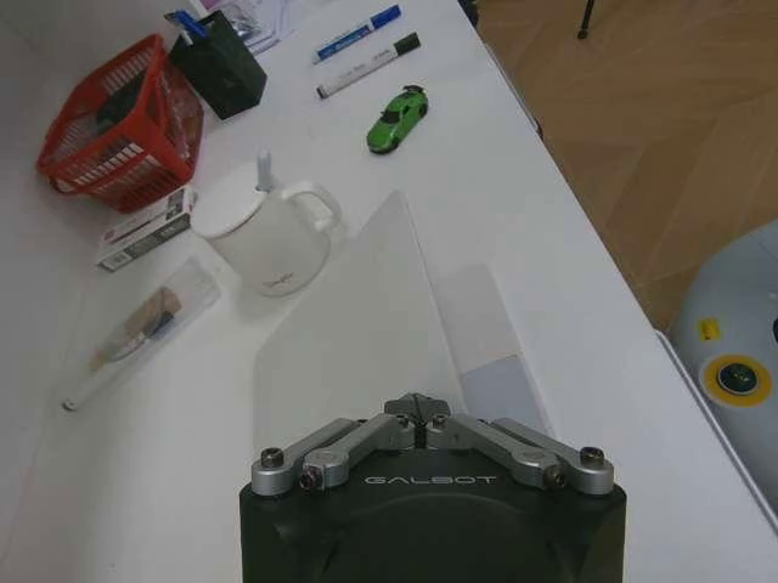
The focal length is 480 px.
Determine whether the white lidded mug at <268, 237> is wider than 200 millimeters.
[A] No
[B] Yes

[A] No

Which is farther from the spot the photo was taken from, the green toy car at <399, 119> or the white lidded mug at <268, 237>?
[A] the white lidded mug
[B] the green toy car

[B] the green toy car

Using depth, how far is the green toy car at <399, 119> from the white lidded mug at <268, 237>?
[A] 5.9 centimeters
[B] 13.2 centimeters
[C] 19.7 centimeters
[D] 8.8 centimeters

[C] 19.7 centimeters

